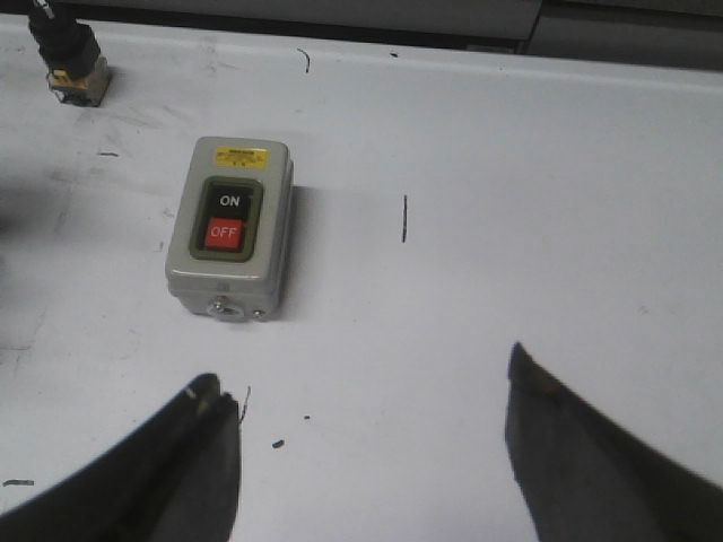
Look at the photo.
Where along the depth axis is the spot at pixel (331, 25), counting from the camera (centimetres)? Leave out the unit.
45.7
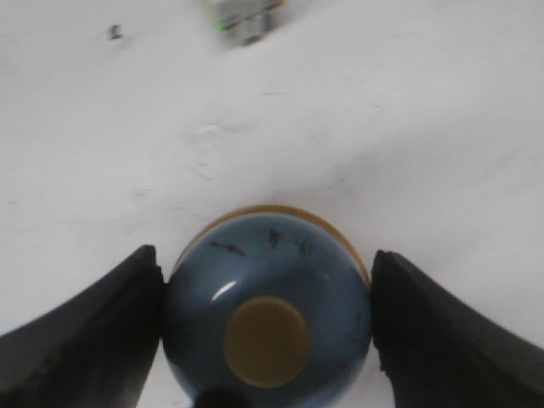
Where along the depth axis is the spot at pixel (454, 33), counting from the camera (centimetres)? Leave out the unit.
20.4
